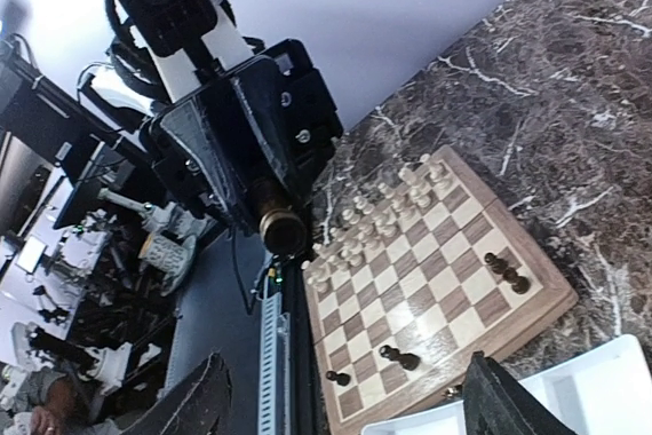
1. the square checkered wooden chessboard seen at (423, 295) less than 20in from the end effector fingertips
yes
